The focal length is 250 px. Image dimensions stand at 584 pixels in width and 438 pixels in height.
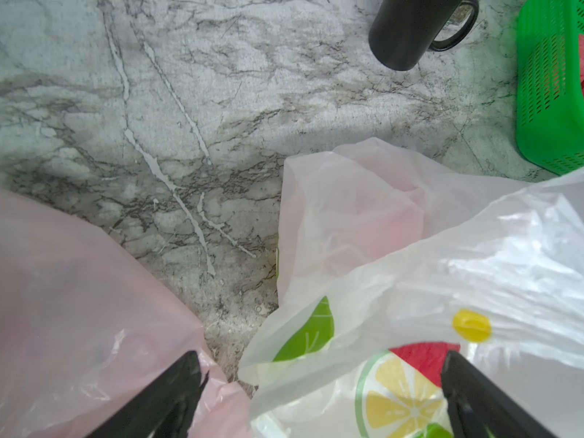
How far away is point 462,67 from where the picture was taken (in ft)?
1.145

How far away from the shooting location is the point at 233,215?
0.247 m

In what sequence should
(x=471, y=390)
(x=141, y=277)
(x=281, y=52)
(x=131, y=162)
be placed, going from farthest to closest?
(x=281, y=52)
(x=131, y=162)
(x=141, y=277)
(x=471, y=390)

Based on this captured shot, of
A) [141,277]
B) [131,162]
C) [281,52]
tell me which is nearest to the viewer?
[141,277]

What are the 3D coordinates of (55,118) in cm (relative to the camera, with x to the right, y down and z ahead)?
(-20.8, -8.3, 24.2)

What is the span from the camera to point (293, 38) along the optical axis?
307 mm

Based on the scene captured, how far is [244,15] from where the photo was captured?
0.301 m

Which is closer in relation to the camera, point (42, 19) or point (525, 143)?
point (42, 19)

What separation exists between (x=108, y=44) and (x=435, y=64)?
40.0 cm

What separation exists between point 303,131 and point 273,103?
45mm

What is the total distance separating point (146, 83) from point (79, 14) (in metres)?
0.088

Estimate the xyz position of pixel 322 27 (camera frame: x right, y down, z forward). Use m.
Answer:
(0.042, -0.232, 0.318)

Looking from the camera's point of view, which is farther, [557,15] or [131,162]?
[557,15]

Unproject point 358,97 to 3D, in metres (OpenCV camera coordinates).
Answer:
(0.086, -0.144, 0.304)

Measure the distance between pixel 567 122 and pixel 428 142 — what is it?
0.151 meters

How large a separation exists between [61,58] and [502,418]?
1.256 feet

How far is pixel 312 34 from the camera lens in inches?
12.33

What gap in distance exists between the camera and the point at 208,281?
231mm

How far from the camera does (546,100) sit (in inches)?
11.26

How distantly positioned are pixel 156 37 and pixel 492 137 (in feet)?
1.440

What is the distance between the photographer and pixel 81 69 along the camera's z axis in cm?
25.6

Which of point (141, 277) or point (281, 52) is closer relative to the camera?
point (141, 277)

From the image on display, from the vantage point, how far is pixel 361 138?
29.1 centimetres
